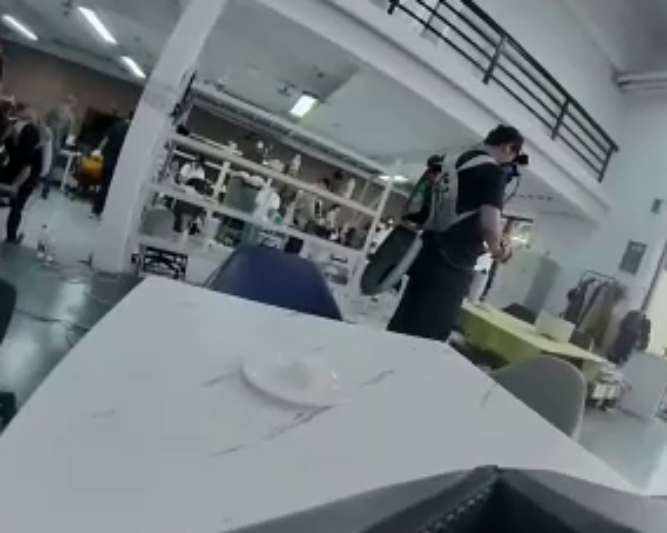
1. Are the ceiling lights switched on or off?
Switched on
2. Point [346, 369] further away than point [409, 250]? True or false?
False.
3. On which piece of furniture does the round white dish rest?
On the white marbled table
4. Can you tell if point [546, 48] is closer to the camera than the small plate at pixel [294, 383]? True or false?
False.
5. I want to know how far point [517, 1] is from the camera.
It's roughly 3.32 m from the lens.
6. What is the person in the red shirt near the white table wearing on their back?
The shirt is black, not red; a backpack is worn.
7. With point [177, 428] as zero, what's the depth of point [642, 95]?
Roughly 3.50 m farther from the camera.
